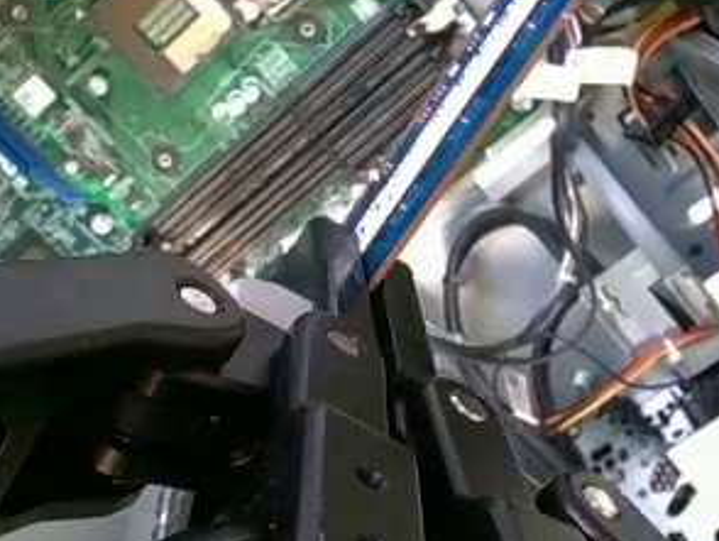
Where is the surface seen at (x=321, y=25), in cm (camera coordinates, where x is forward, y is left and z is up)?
(35.9, 1.4, 8.9)

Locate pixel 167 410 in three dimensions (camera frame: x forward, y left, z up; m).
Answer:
(0.105, 0.021, -0.015)

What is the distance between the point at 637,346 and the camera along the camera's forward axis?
368mm

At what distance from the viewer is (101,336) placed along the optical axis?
94mm

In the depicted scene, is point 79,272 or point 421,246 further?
point 421,246

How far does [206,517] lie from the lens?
0.108m

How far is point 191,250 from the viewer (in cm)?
38.8

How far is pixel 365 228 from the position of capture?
0.504ft

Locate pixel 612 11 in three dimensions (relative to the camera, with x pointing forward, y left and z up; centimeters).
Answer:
(36.0, -9.1, 9.4)

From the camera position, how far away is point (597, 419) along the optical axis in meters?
0.452

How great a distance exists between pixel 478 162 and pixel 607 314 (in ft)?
0.262

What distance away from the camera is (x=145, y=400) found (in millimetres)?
103

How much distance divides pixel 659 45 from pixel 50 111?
224mm

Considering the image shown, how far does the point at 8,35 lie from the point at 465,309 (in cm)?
21.5

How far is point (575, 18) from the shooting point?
0.357 meters

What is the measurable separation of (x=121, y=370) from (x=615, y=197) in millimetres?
242

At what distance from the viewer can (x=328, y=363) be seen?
112mm

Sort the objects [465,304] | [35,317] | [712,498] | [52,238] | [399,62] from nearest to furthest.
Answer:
1. [35,317]
2. [712,498]
3. [399,62]
4. [52,238]
5. [465,304]

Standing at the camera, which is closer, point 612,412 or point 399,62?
point 399,62

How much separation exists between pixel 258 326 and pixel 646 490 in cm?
32.3

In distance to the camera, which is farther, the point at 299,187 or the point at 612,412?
the point at 612,412

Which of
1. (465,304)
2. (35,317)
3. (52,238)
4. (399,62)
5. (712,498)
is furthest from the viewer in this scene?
(465,304)

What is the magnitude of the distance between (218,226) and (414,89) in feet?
0.306
